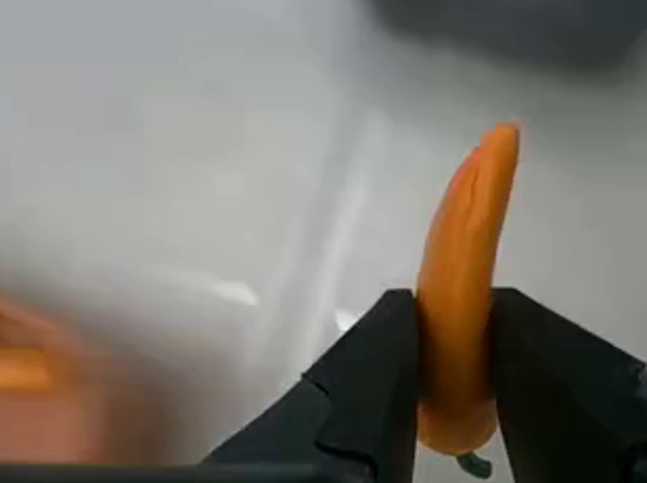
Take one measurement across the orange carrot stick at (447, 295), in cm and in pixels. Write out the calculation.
Actual span ≈ 1.1 cm
Opposite edges: (414, 293), (492, 299)
Span in the image = sqrt((492 - 414)^2 + (299 - 293)^2) = 78 px
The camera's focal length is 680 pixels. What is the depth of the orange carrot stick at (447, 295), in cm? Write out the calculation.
Distance = focal length * actual span / span in the image = 680 * 1.1 / 78 = 9.6 cm
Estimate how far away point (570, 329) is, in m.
0.089
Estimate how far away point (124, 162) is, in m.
0.275
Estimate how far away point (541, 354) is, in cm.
8.0
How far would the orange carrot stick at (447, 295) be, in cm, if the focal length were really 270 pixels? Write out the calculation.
Distance = focal length * actual span / span in the image = 270 * 1.1 / 78 = 3.8 cm
